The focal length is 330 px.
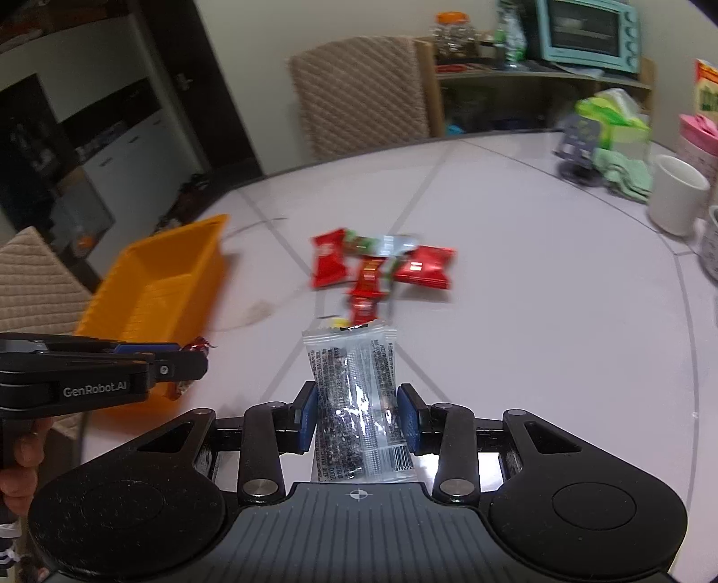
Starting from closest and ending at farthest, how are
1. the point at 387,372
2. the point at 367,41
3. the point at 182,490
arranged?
the point at 182,490 → the point at 387,372 → the point at 367,41

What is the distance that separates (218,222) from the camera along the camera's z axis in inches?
15.84

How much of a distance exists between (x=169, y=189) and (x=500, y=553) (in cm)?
309.8

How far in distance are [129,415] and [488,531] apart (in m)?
0.405

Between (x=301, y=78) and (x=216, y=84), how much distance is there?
2.090 metres

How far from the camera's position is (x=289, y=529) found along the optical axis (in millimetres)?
46

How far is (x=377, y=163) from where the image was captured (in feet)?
1.809

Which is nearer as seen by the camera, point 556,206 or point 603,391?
point 603,391

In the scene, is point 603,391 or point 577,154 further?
point 577,154

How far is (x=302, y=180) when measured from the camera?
57.0 cm

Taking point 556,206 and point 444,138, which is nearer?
point 556,206

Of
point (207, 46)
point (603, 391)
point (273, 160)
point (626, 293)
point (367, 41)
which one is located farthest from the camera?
point (207, 46)

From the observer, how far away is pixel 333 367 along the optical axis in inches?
5.78

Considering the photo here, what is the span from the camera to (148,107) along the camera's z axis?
2127 mm

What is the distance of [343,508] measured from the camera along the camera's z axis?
0.171ft

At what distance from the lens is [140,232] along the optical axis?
6.808 feet

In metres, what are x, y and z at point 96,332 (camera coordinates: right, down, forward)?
(-0.367, 0.031, 0.361)

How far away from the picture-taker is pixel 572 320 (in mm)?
268

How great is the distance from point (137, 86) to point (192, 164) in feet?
3.332

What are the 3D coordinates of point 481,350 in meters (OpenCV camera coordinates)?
(0.105, 0.034, 0.275)

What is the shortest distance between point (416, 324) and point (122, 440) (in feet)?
1.152

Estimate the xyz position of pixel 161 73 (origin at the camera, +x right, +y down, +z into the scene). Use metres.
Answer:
(-1.800, -2.149, 2.072)

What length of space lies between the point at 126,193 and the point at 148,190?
272 millimetres
